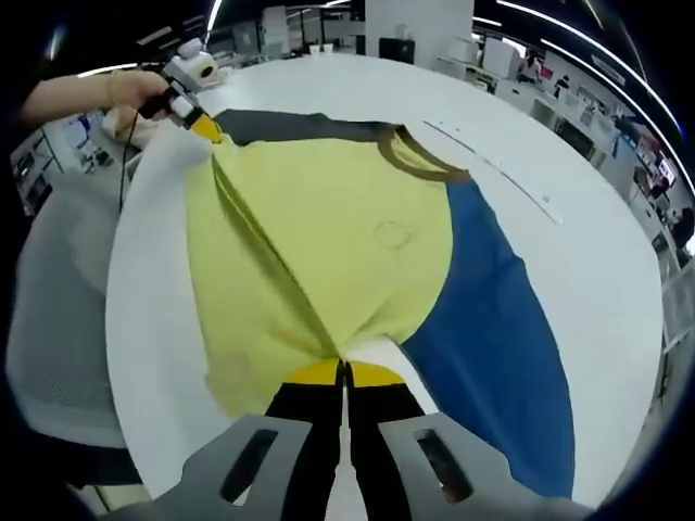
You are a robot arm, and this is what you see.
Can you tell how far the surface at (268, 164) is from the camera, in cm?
26.5 cm
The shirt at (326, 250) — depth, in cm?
19.0 cm
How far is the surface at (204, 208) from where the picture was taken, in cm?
22.9 cm
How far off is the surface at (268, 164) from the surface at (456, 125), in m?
0.350 m
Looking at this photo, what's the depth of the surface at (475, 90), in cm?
57.2 cm
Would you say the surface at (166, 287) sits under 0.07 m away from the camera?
no
